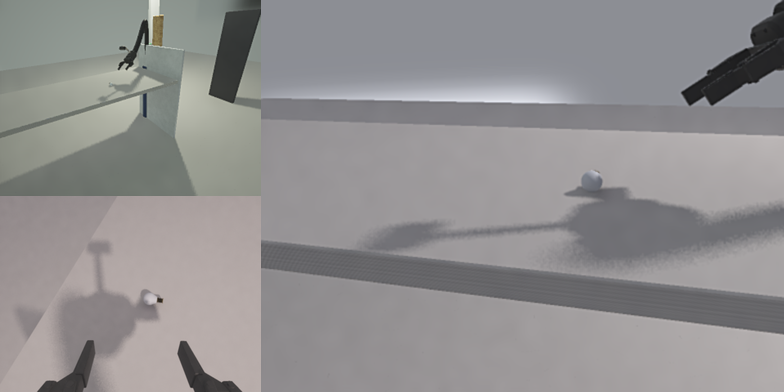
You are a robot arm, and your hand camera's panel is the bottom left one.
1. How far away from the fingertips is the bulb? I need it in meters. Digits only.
0.135
